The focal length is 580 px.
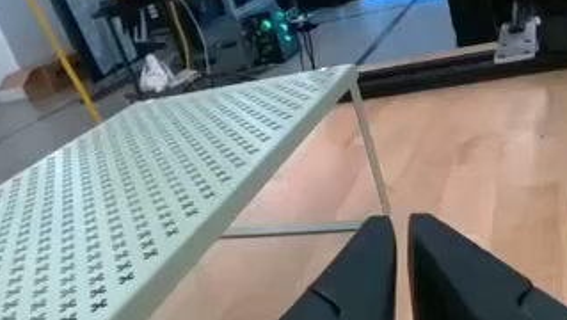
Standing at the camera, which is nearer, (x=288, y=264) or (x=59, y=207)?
(x=59, y=207)

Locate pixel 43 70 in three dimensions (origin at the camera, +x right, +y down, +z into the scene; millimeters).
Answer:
(-1913, -728, 4795)

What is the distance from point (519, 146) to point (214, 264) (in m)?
0.30

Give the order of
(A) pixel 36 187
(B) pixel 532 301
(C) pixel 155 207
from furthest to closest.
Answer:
(A) pixel 36 187 > (C) pixel 155 207 > (B) pixel 532 301

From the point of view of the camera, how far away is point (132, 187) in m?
0.33

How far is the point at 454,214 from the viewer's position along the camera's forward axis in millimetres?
462

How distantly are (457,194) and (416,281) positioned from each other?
1.346ft

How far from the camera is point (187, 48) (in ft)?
12.83

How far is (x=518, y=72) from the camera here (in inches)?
27.65

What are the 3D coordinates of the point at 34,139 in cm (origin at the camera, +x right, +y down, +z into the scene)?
(-171.3, -14.8, 417.0)

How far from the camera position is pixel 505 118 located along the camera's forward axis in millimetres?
597

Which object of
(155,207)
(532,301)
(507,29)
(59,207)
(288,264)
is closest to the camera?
(532,301)

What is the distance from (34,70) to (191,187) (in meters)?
4.96

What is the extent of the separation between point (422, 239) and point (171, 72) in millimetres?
4022

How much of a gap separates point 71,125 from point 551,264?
166.25 inches

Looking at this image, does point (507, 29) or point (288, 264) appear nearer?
point (288, 264)

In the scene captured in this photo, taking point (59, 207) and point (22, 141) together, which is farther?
point (22, 141)

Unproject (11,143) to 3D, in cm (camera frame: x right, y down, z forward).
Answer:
(-192.2, -12.6, 429.2)

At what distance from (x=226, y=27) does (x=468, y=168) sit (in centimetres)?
360.9

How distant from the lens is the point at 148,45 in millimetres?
3996

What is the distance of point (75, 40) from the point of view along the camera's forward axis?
416.3 cm

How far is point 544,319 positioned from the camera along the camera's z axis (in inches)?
2.51

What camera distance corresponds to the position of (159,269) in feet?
0.78
